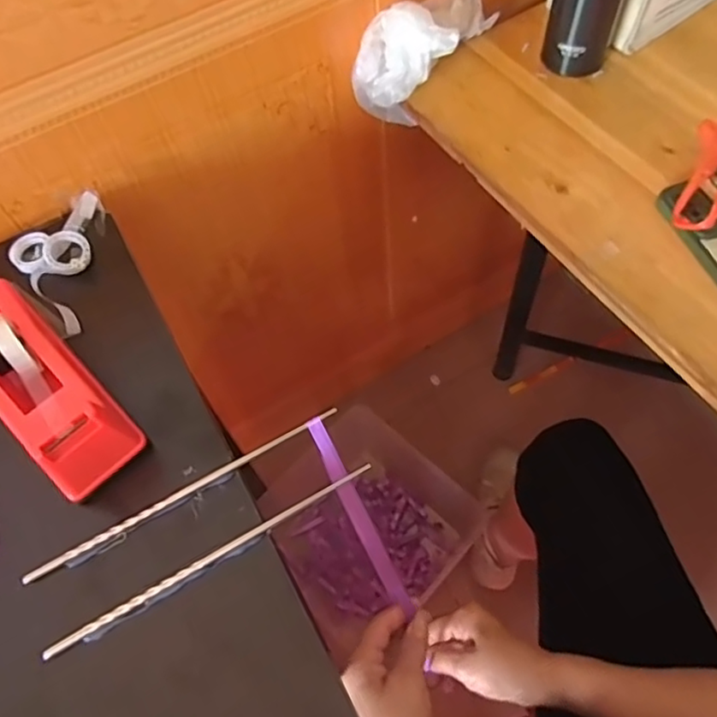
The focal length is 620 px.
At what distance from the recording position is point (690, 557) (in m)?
1.140

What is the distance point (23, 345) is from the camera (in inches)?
16.07

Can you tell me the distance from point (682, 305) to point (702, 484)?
2.521ft

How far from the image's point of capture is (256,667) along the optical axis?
0.370 meters

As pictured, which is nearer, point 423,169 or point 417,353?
point 423,169

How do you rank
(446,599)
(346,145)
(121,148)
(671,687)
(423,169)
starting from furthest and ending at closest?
(446,599), (423,169), (346,145), (121,148), (671,687)

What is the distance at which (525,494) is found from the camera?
744mm

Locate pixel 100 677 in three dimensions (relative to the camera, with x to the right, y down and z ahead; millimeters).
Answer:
(-153, 188, 376)

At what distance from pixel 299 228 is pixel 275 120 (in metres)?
0.186

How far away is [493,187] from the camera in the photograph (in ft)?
1.855

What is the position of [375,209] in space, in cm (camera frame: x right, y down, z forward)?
(2.3, -21.0, 85.5)

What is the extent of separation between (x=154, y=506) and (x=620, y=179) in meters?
0.471

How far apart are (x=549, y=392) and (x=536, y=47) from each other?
77.6 centimetres

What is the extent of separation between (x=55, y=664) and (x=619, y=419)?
106.5cm

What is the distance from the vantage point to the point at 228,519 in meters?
0.412

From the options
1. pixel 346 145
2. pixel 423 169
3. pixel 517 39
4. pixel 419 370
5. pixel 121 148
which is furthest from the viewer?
pixel 419 370

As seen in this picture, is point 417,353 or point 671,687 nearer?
point 671,687

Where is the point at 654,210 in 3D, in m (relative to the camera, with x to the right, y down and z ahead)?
(0.256, -0.129, 0.526)

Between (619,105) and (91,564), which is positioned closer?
(91,564)

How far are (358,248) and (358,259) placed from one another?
26 mm

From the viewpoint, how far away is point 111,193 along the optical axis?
0.595 m

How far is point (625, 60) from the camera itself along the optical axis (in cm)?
62.2

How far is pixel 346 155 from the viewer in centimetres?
73.7
